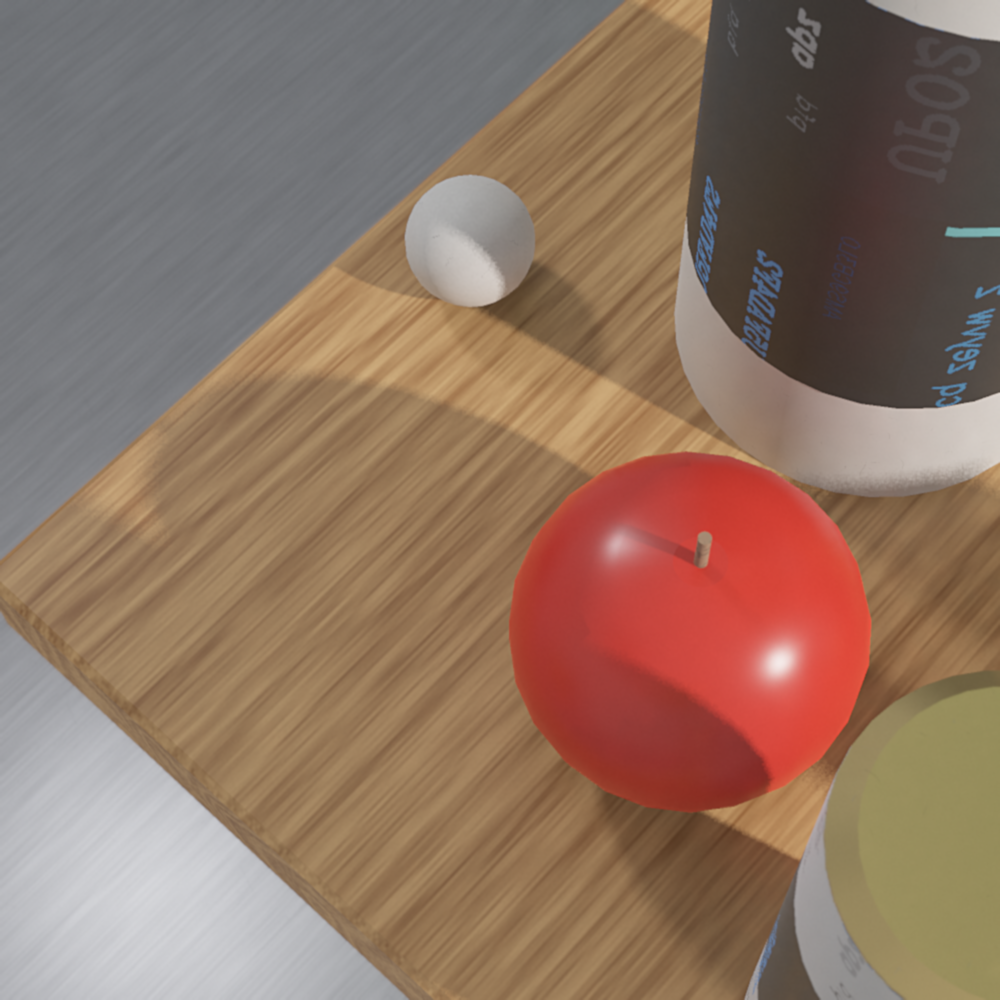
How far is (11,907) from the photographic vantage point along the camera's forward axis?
53.82 inches

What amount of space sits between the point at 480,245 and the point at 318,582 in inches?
3.19

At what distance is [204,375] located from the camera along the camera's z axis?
60.75 inches

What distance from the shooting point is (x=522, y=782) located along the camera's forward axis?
0.42 metres

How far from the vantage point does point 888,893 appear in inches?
10.92

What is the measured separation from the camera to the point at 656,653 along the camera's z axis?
1.220 feet

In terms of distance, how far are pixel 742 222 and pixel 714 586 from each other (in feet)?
0.23

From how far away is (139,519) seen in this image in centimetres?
45.2

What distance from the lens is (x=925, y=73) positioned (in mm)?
324

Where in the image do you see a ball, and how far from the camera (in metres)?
[470, 241], 0.451 metres

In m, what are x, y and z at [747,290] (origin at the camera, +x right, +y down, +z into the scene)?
(0.049, -0.041, 0.408)

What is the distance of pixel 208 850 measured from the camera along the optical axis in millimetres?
1382

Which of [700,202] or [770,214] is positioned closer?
[770,214]

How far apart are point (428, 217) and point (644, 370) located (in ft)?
0.20

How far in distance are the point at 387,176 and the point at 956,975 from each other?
4.565 feet

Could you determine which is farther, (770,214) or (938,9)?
(770,214)

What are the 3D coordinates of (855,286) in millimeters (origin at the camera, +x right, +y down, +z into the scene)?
(65, -39, 382)

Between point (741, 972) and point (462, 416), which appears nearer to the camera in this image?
point (741, 972)
